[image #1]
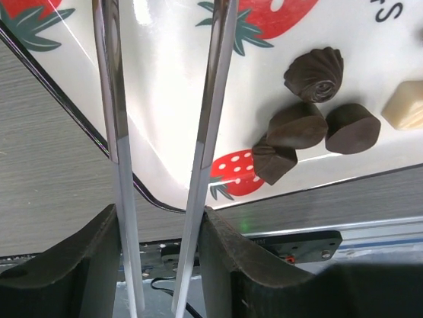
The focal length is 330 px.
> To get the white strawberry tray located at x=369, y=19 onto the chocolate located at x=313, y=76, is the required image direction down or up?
Down.
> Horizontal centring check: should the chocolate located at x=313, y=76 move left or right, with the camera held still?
Left.
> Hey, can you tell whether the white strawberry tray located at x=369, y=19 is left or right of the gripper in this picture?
Right.
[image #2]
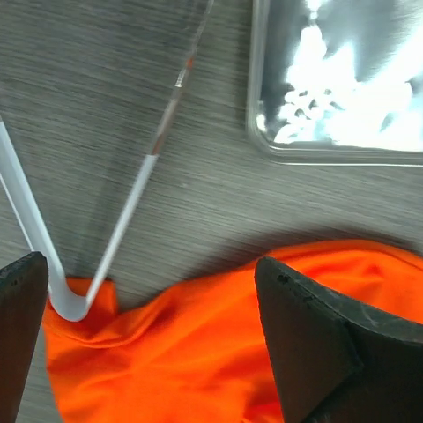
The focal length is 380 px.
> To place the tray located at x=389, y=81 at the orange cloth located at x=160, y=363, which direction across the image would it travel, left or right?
Left.
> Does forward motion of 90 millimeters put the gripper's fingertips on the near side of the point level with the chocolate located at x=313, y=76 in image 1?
No.
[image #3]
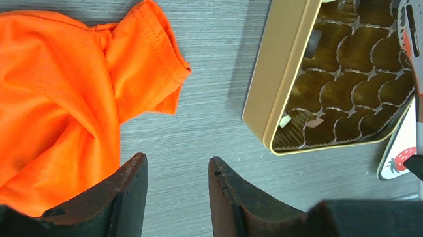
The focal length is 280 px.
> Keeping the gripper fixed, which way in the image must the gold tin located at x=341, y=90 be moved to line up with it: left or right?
Left.
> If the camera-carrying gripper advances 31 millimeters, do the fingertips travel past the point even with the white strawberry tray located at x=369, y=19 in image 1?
No.
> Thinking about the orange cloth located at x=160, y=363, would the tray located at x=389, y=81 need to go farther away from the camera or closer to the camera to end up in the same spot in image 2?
Farther.
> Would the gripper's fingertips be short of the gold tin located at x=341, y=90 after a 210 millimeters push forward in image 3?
No.
